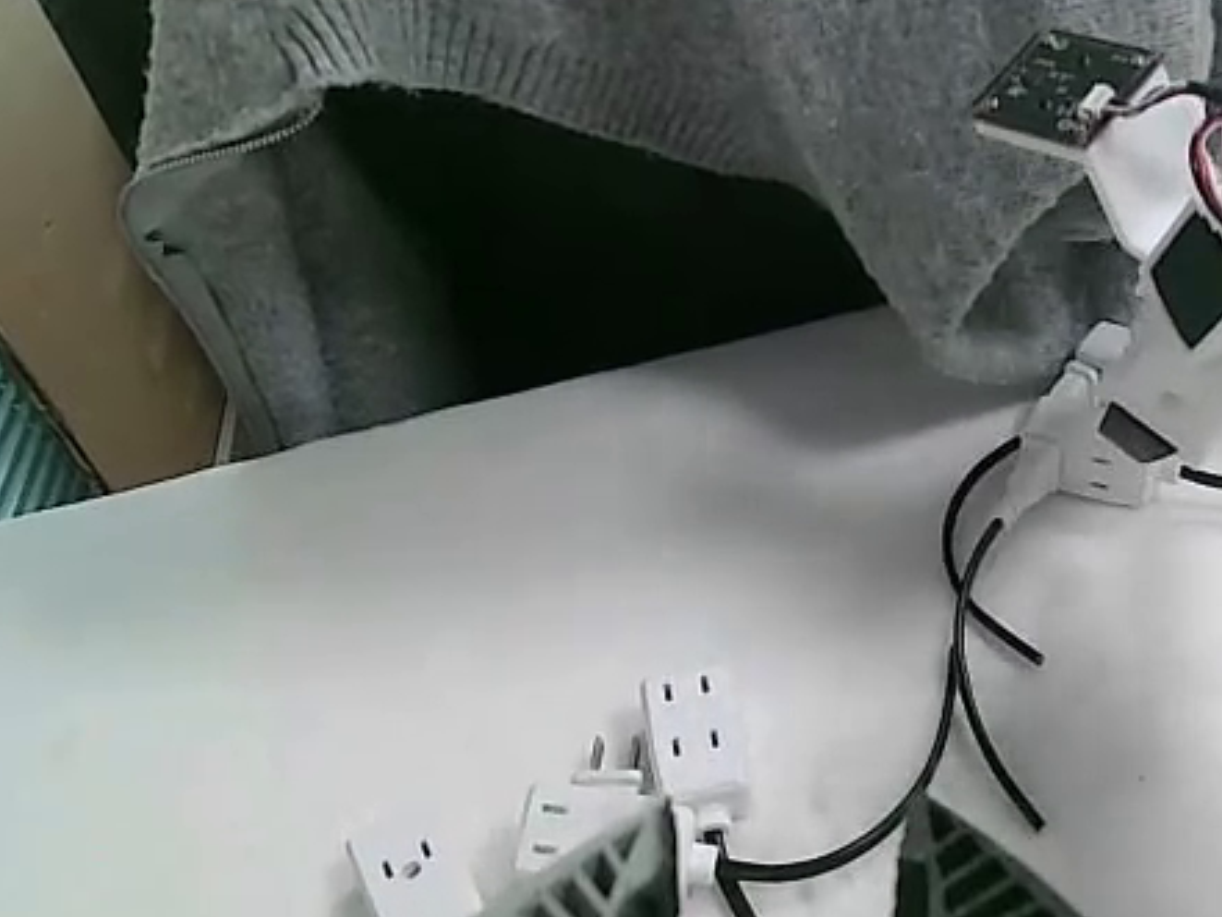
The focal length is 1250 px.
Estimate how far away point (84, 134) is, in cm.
108.5
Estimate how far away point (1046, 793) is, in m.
0.359
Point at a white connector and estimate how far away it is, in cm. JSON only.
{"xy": [414, 885], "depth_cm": 35.4}
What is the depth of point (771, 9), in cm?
42.8
